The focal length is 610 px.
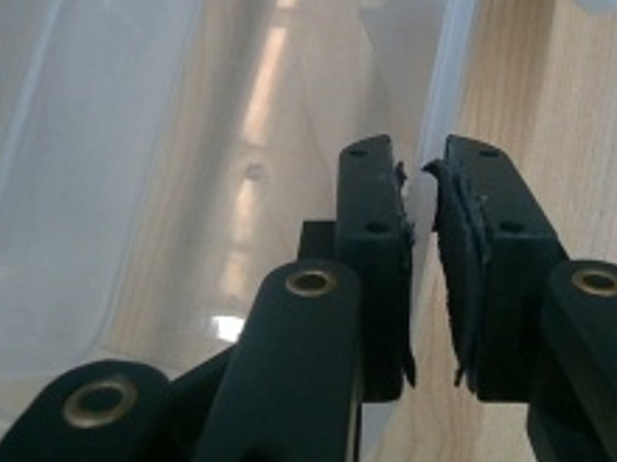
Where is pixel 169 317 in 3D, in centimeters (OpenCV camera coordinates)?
(-4.8, 3.0, 22.2)

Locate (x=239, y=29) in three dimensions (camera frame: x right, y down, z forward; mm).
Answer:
(-26, -77, 231)

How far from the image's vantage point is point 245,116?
8.88 inches

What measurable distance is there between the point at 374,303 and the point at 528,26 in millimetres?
156

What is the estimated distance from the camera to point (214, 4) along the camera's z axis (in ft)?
0.773

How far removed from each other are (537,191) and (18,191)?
19.5 cm

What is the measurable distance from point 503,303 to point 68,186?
20.3cm

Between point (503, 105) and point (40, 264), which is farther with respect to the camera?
point (40, 264)

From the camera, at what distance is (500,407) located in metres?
0.186

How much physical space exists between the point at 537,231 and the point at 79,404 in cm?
5.8

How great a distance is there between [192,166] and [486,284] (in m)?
0.168

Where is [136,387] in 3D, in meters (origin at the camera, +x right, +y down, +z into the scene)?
(-0.017, 0.016, 0.065)

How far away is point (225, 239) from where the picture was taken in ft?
0.724

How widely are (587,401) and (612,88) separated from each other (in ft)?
0.527

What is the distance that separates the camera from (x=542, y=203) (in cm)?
19.1

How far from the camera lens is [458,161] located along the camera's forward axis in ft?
0.330

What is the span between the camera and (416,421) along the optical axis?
7.59 inches

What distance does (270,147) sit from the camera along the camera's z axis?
22.1cm

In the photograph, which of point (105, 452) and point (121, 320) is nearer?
point (105, 452)

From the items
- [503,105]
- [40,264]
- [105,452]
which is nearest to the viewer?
[105,452]

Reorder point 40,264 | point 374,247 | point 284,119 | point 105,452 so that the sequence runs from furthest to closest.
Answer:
point 40,264
point 284,119
point 374,247
point 105,452

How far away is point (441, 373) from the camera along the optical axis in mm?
192
